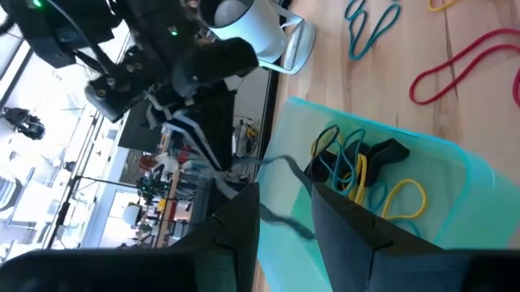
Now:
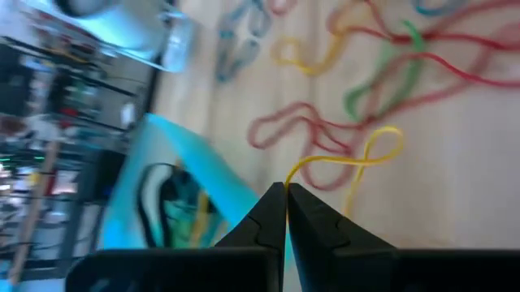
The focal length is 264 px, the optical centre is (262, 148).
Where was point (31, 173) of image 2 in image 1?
[160, 199]
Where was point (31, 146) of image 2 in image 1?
[160, 178]
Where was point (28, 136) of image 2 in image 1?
[159, 169]
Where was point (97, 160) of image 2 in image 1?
[207, 186]
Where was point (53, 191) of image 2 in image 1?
[174, 216]
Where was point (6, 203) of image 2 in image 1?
[143, 225]
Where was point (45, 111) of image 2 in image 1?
[170, 149]
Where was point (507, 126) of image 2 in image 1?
out of view
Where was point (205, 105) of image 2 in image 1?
[338, 88]
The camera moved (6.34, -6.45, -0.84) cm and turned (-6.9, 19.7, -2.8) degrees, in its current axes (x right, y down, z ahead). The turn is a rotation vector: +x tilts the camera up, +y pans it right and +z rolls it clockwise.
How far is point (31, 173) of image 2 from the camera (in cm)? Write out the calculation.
In image 1: (160, 199)
Lens distortion: small
Without the rotation = (160, 199) rotated by (6.9, -19.7, 2.8) degrees = (35, 166)
Parallax in y = 166 - 173 = -7 px, too small to triangulate
Depth: about 253.5 cm
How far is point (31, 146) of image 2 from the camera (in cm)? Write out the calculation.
In image 1: (160, 178)
Lens distortion: small
Without the rotation = (160, 178) rotated by (6.9, -19.7, 2.8) degrees = (34, 140)
Parallax in y = 140 - 146 = -6 px, too small to triangulate
Depth: about 258.6 cm
